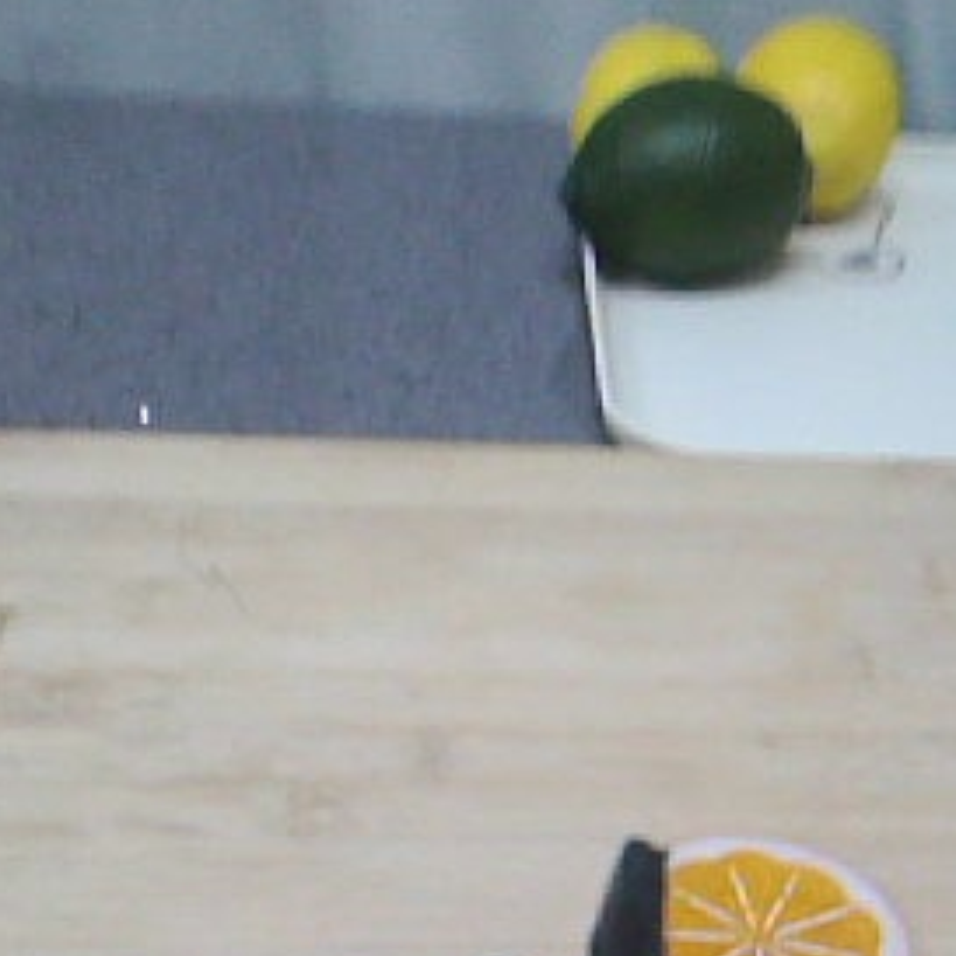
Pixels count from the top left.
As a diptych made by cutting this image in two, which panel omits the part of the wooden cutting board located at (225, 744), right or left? Right
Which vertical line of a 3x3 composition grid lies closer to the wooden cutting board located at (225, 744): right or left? Left
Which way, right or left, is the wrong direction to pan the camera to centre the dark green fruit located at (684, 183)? Left
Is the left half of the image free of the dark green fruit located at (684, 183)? Yes
